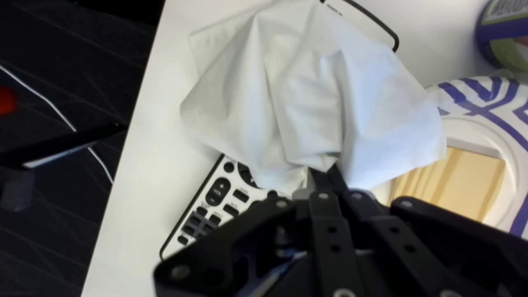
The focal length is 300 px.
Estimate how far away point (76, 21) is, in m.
0.906
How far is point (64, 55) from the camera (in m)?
0.934
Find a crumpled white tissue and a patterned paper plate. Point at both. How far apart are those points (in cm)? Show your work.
Crumpled white tissue: at (309, 95), depth ~ 15.2 cm
Patterned paper plate: at (474, 96), depth ~ 17.4 cm
Offset across the image ~ 9.8 cm
Depth offset = 17.4 - 15.2 = 2.2 cm
Straight-line distance = sqrt(offset across the image**2 + depth offset**2) = sqrt(9.8**2 + 2.2**2) = 10.0 cm
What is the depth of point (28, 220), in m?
1.062
